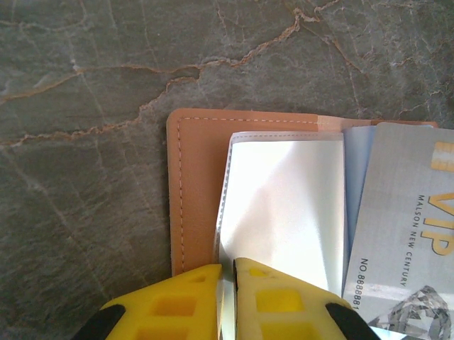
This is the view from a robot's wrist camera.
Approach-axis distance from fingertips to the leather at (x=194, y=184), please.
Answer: 1.0 cm along the approach axis.
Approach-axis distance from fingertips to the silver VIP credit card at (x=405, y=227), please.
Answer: 2.0 cm along the approach axis.
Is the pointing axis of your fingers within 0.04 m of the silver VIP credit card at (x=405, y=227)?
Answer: no
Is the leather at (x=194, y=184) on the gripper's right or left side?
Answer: Easy: left.
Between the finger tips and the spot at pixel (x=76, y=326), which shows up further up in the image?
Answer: The finger tips are further up in the image.
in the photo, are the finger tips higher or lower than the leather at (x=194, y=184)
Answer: The finger tips are lower in the photo.
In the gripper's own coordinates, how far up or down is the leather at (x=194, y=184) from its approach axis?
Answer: Move 2.8 cm up.
